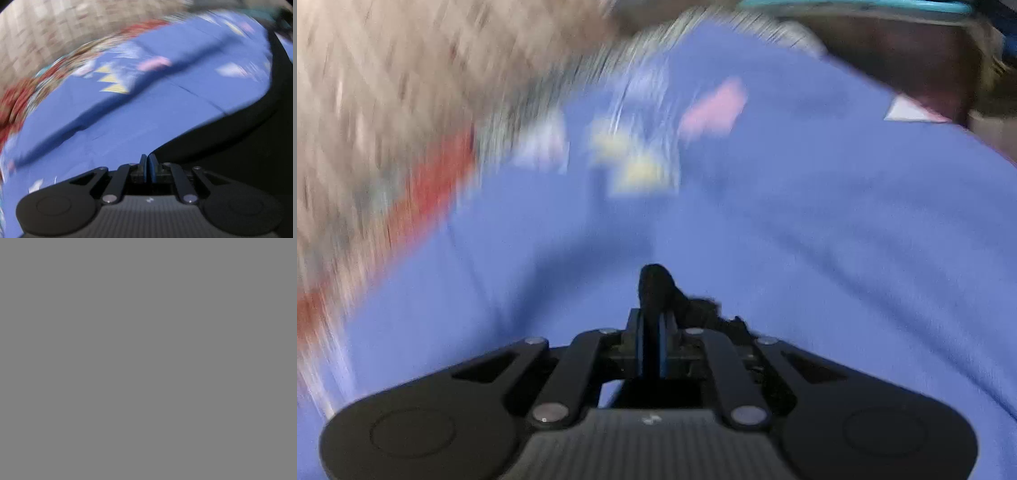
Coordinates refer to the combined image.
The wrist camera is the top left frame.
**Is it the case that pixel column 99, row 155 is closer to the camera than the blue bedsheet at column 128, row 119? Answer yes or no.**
yes

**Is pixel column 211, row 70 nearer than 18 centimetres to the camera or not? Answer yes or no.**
no

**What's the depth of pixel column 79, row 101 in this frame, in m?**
0.322 metres

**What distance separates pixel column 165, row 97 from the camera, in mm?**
303 millimetres

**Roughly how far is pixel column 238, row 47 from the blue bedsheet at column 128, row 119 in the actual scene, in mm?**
493 millimetres

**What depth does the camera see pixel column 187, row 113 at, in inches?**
9.7 inches

